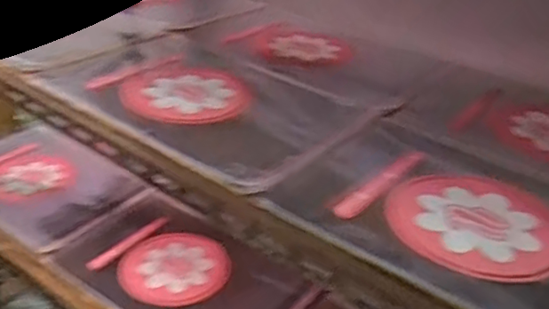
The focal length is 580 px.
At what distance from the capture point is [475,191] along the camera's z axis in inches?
23.52

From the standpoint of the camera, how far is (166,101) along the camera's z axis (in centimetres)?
73.3

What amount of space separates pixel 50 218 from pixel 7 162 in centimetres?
22.6

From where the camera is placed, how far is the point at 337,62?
911mm

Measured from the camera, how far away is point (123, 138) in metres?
0.660

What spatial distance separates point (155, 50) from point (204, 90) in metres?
0.175

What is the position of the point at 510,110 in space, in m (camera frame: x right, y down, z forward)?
(0.340, -0.063, 0.835)

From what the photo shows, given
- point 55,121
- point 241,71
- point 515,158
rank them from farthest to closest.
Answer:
point 241,71 > point 55,121 > point 515,158

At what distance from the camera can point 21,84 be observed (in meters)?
0.778

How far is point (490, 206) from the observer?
1.870 ft

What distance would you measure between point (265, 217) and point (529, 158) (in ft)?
1.063

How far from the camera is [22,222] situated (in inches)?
41.16

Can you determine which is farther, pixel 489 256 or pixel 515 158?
pixel 515 158

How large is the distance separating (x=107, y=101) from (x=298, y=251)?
1.113ft

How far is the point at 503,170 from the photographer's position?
25.33 inches

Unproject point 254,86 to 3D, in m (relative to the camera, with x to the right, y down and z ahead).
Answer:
(-0.028, -0.095, 0.809)

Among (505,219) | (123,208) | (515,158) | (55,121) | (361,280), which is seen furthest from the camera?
(123,208)

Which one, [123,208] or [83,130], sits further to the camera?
[123,208]

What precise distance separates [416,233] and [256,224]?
0.487 feet

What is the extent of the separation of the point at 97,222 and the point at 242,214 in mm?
567

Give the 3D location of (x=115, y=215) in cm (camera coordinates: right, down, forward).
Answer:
(-29.1, 11.1, 105.8)

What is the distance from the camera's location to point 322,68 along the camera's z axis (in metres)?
0.863
